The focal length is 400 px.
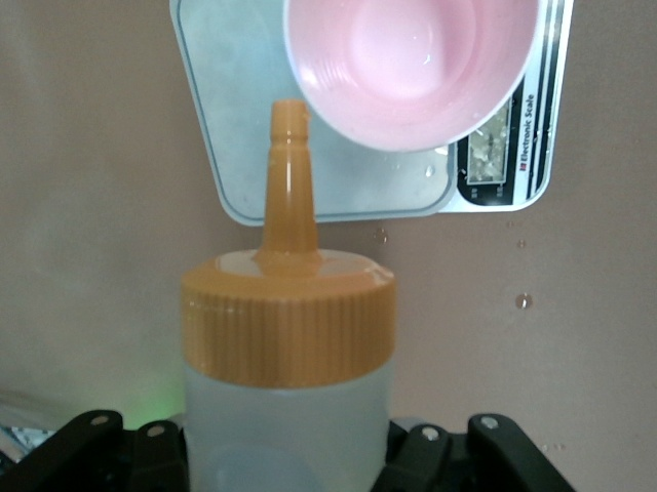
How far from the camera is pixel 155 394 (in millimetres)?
423

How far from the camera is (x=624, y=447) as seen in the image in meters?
0.326

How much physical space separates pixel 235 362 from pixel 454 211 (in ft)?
0.632

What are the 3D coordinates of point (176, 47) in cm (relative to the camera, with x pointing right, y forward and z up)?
(-10.0, 25.4, 12.9)

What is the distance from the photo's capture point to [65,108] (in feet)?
0.950

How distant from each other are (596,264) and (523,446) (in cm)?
21.5

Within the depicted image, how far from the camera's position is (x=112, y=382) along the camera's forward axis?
428 millimetres

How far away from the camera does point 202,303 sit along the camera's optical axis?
0.283 feet

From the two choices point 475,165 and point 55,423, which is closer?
point 475,165

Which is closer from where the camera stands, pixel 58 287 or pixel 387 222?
pixel 387 222

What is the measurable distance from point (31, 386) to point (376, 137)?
53.1cm

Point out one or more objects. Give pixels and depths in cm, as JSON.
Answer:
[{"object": "pink cup", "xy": [411, 67], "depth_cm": 19.2}, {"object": "sauce bottle", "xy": [287, 405], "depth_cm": 8.6}]

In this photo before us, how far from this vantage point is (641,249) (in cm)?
25.2

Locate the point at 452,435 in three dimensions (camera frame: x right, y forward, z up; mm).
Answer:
(34, 111, -53)

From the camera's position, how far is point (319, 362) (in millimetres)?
96

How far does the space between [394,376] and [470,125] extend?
0.858 feet

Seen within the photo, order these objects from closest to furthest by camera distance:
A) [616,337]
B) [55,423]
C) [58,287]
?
[616,337] → [58,287] → [55,423]

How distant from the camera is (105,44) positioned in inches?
10.33
